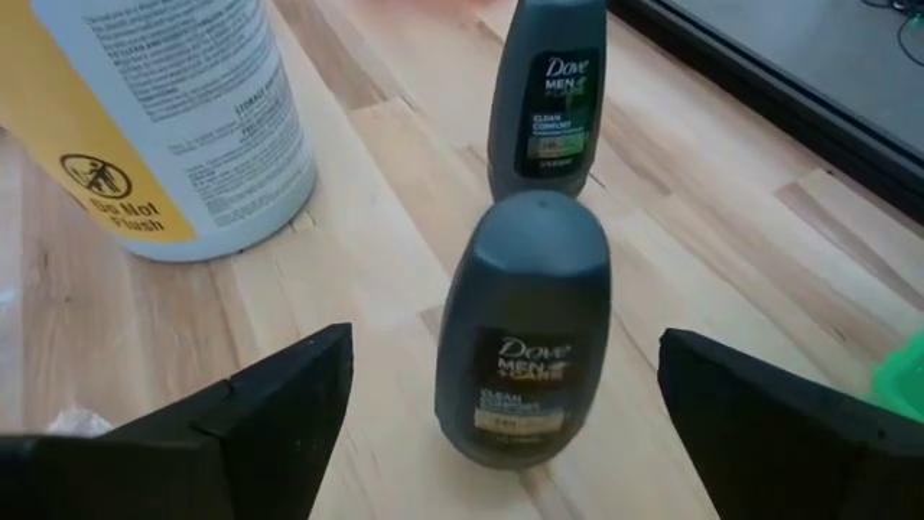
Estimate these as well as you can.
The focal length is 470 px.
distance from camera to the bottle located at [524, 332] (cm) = 10.1
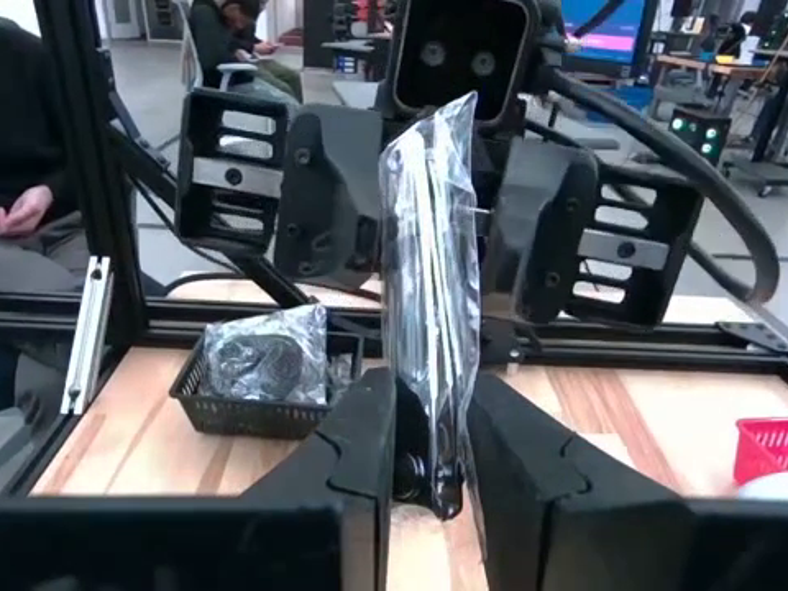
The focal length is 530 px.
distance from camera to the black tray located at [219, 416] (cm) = 45.1
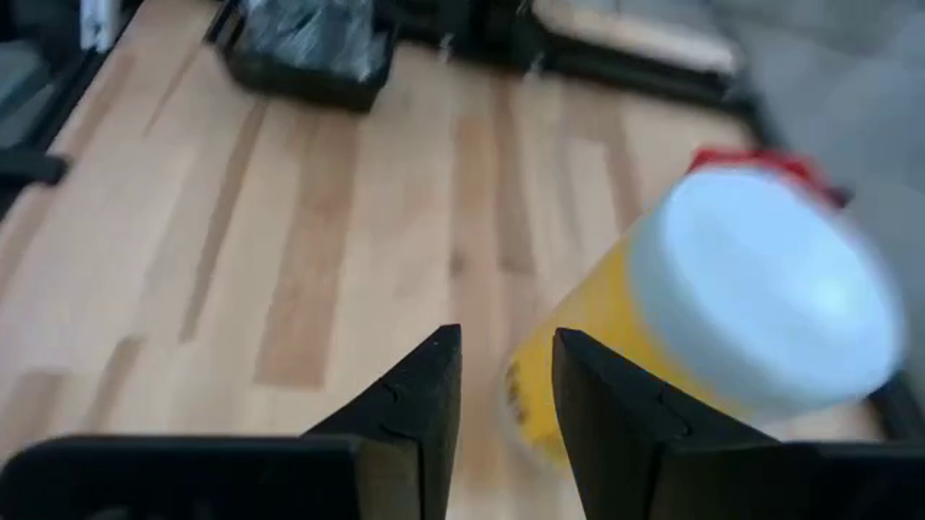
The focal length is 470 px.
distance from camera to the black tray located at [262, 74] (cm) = 41.6
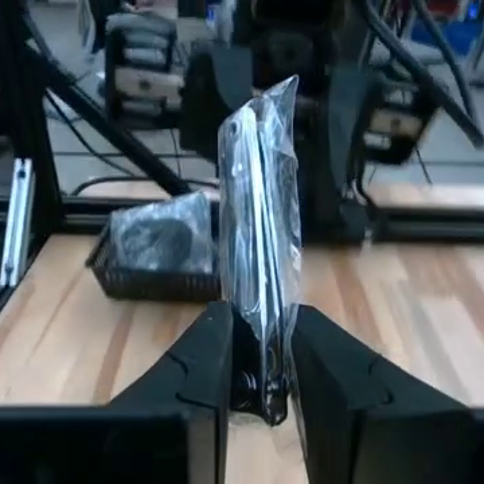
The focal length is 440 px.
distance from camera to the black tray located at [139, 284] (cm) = 45.3
